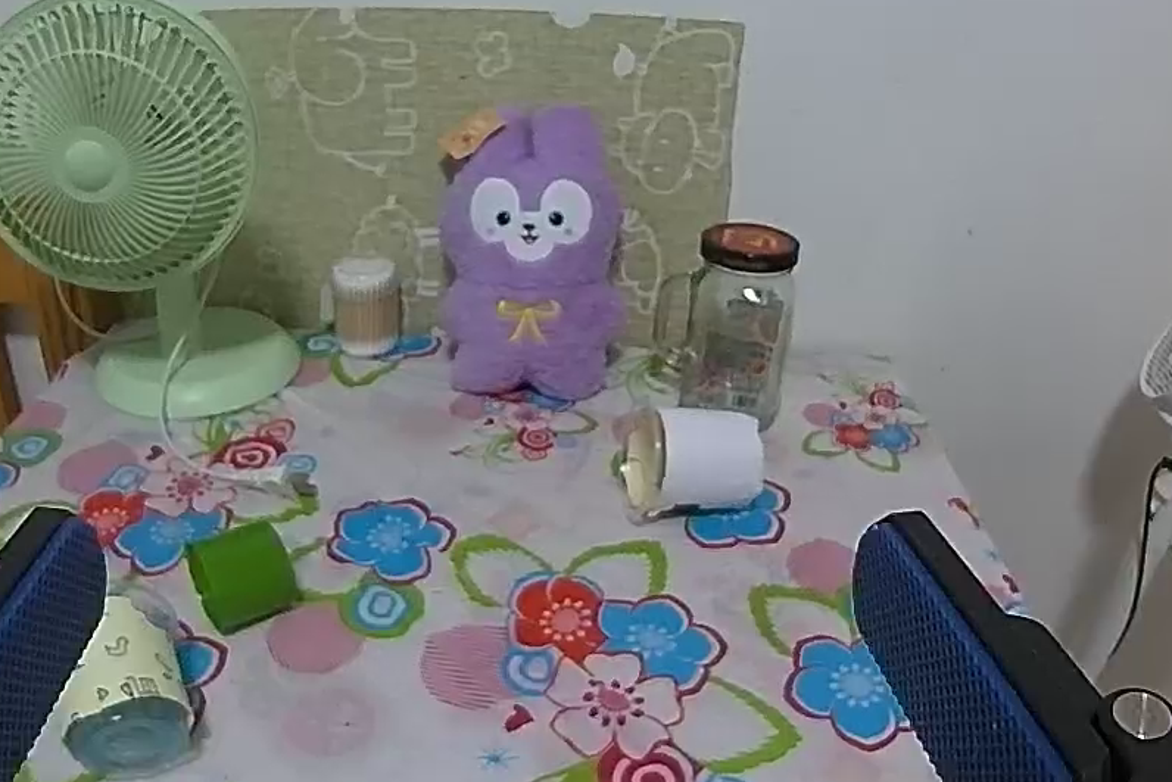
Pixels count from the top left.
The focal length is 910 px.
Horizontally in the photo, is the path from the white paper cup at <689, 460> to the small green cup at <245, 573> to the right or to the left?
left
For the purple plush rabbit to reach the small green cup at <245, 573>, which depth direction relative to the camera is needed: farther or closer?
closer
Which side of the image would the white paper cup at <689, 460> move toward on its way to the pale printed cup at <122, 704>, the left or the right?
left
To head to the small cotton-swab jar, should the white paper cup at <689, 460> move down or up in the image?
up
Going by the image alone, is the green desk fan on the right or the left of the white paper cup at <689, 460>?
left
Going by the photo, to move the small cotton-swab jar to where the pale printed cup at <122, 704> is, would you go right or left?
left
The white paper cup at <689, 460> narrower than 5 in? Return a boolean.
true
